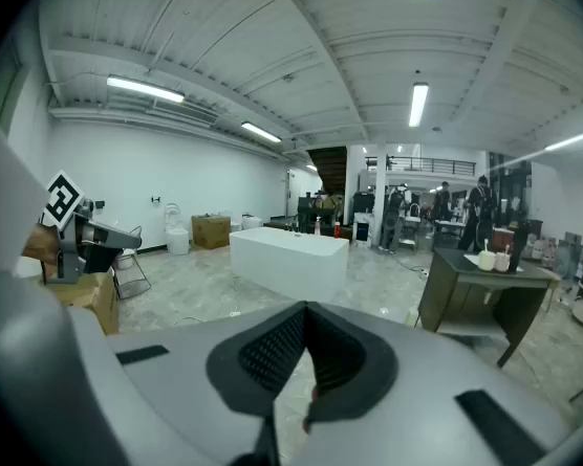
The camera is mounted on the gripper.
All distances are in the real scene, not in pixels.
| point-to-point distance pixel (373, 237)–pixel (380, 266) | 1.33 m |
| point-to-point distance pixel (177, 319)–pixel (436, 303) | 2.04 m |
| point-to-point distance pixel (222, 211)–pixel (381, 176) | 4.24 m |
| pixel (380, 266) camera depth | 2.42 m |
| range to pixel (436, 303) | 0.70 m |
